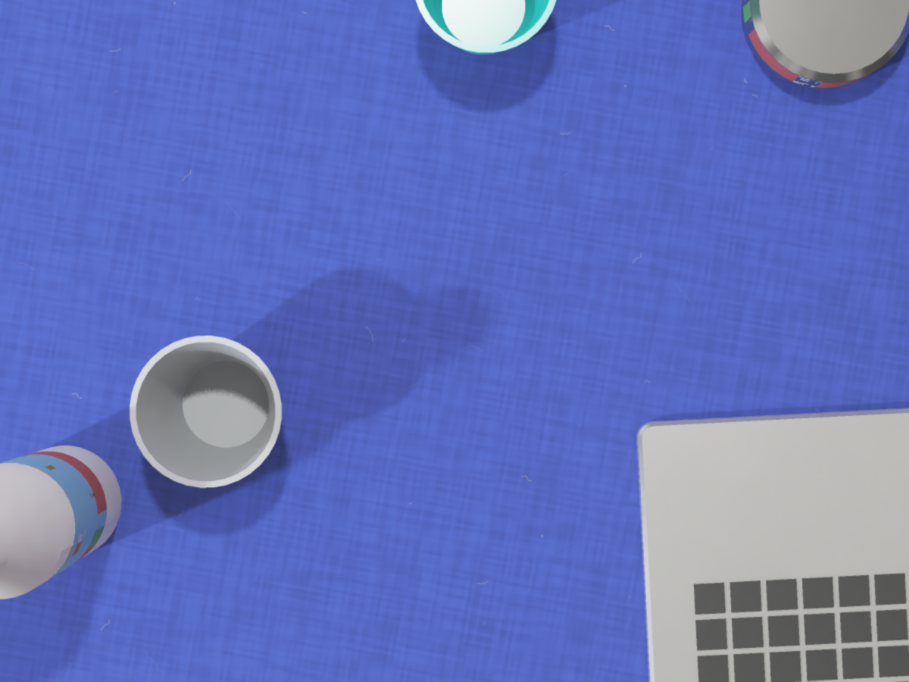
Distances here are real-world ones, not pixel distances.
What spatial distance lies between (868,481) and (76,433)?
0.42 meters

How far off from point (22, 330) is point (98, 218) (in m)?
0.07

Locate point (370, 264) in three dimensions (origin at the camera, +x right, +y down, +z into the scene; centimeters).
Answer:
(-4.4, -4.0, 93.4)

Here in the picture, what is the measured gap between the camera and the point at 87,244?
0.93 metres

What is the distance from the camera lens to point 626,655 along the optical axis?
936 millimetres

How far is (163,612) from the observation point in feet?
3.07

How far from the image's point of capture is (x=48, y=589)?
93.6cm

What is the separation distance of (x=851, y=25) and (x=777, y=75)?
0.159 ft

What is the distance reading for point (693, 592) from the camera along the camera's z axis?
924mm

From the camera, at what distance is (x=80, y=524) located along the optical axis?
83.3 cm

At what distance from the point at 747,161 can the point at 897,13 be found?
10.7 centimetres

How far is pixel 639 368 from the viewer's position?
0.93m

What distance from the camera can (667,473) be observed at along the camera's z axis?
0.92 m

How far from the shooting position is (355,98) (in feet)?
3.06

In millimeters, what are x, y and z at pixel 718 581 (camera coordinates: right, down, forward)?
(139, 126, 924)

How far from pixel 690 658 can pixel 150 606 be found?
287 mm

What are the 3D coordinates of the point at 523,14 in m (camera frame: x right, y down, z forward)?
(0.036, -0.172, 0.928)

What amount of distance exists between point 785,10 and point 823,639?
0.33 metres
